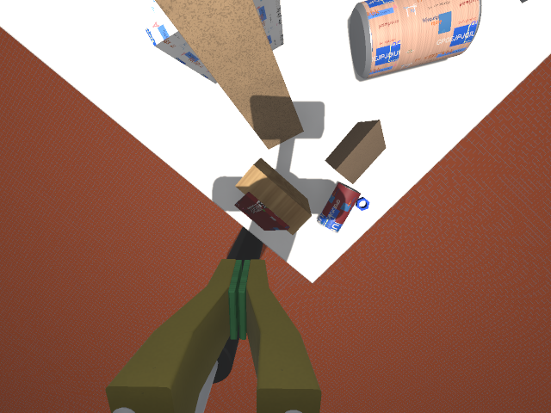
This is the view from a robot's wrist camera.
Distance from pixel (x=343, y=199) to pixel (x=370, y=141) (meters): 0.085
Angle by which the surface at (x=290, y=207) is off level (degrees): 0
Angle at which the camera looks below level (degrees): 75
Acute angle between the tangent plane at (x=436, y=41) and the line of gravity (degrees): 51
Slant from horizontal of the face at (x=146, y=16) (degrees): 0
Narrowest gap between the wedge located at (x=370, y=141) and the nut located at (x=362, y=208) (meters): 0.021
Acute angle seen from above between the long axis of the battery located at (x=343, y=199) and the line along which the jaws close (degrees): 65
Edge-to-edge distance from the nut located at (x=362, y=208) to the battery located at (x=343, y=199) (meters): 0.006
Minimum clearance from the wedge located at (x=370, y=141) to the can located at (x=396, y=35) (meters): 0.047
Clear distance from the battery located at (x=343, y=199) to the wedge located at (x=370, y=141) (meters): 0.005
